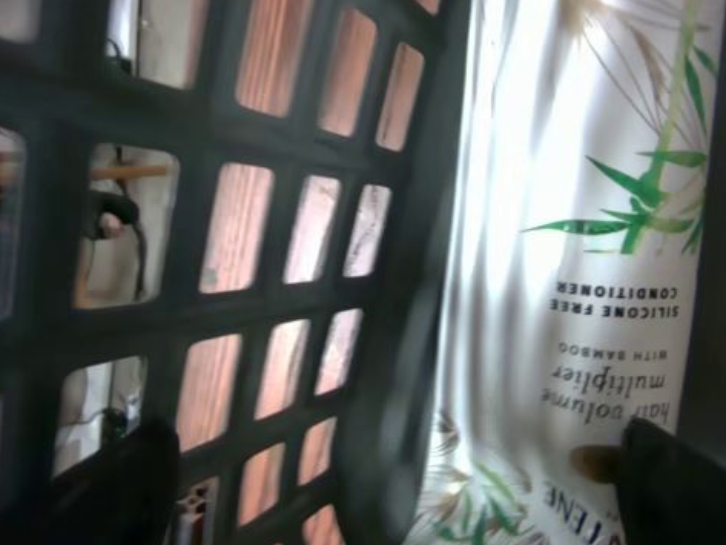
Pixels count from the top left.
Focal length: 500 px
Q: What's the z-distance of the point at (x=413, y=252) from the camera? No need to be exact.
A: 14 cm or so.
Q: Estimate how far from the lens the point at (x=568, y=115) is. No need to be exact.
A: The point at (x=568, y=115) sits about 9 cm away.
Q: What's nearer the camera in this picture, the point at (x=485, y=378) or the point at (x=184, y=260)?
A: the point at (x=184, y=260)
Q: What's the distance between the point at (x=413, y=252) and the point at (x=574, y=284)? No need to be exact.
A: About 5 cm.
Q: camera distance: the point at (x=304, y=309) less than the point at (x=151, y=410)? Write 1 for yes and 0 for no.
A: 0
